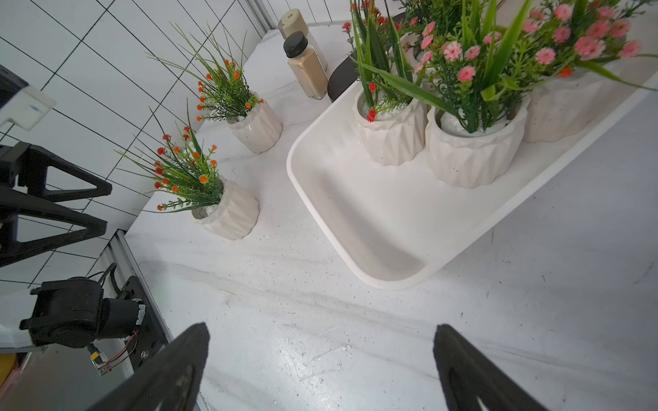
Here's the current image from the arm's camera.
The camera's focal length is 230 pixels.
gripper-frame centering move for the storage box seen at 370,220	Right by 6.8 cm; down by 7.4 cm
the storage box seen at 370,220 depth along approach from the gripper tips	21.9 cm
